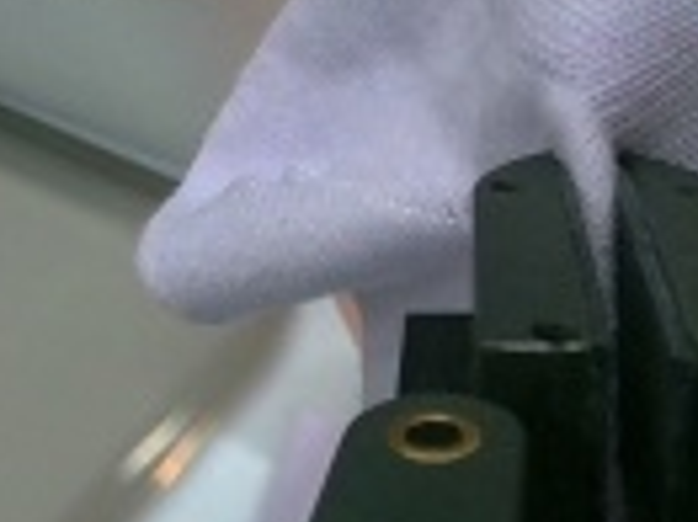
I'd like the distance from the camera to point (x=524, y=444). Answer in a sentence. It's roughly 0.070 meters from the lens.
At what distance from the camera does point (x=151, y=348) appear? Tell me briefly. 0.305 meters, roughly.
What's the distance to point (x=359, y=460) from the camera position? Answer in a sentence. Its depth is about 0.070 meters.
Okay, point (x=572, y=221) versus point (x=317, y=359): which one's closer to the camera? Answer in a sentence. Point (x=572, y=221) is closer to the camera.
Which sits further from the lens, point (x=194, y=135) or point (x=210, y=482)? Answer in a sentence. Point (x=194, y=135) is deeper.
For the log: distance between point (x=524, y=444) and point (x=359, y=460)? Tell me briefly. About 0.010 meters.
Estimate the distance that separates point (x=317, y=359) and point (x=210, y=482). Answer in a sentence. That's roughly 0.039 meters.
